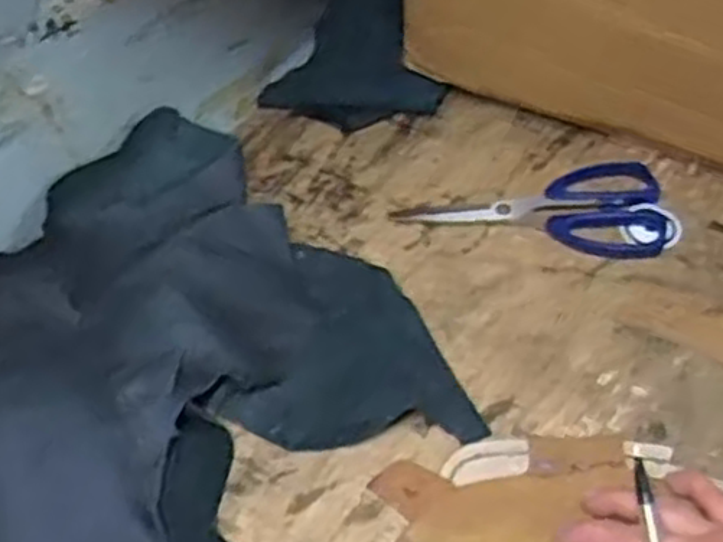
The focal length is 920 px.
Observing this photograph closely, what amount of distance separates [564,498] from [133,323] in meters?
0.268

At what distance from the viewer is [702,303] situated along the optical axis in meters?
0.574

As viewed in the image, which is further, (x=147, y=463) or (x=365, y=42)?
(x=365, y=42)

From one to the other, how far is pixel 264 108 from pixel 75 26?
195mm

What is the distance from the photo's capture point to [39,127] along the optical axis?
59.6 cm

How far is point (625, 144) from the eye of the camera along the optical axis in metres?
0.668

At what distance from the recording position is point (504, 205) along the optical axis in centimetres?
64.0

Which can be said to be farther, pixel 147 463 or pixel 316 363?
pixel 316 363

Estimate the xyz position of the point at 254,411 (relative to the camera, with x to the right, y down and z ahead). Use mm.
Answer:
(-63, 81, 558)

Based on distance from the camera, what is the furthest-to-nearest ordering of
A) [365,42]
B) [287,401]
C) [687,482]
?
[365,42] → [287,401] → [687,482]

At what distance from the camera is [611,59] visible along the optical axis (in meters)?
0.604

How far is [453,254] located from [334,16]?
281 millimetres

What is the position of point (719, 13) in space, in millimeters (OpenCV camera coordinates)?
(214, -154, 528)

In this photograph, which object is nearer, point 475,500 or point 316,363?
point 475,500

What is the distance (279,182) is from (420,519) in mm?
290

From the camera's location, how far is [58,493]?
51.4 cm

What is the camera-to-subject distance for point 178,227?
1.955ft

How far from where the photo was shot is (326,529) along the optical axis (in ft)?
1.664

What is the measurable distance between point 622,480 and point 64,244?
0.369 metres

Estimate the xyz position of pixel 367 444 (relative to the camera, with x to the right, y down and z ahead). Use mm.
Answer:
(4, 98, 539)

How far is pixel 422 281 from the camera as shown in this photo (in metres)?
0.607

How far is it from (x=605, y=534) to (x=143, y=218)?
337mm

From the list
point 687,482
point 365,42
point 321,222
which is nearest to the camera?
point 687,482
